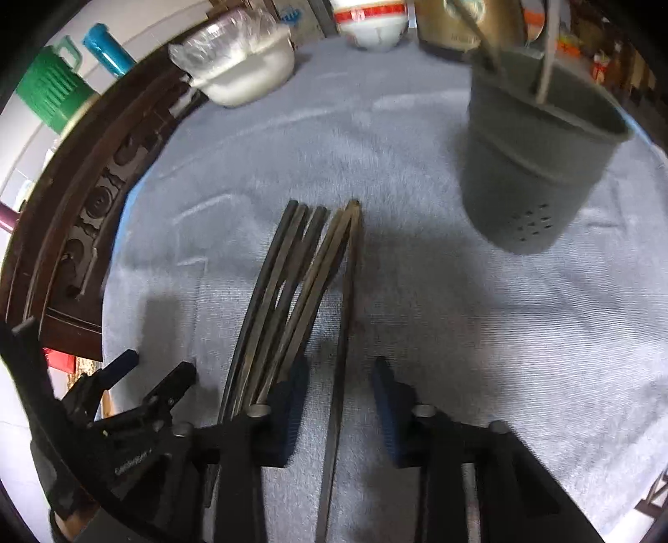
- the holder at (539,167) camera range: 7 centimetres
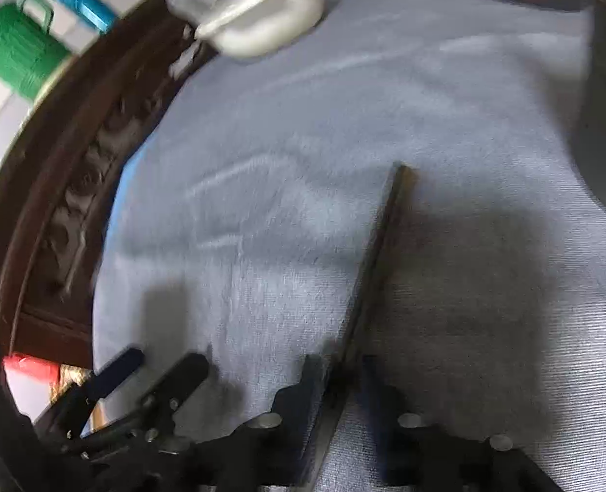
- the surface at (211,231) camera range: 20 centimetres
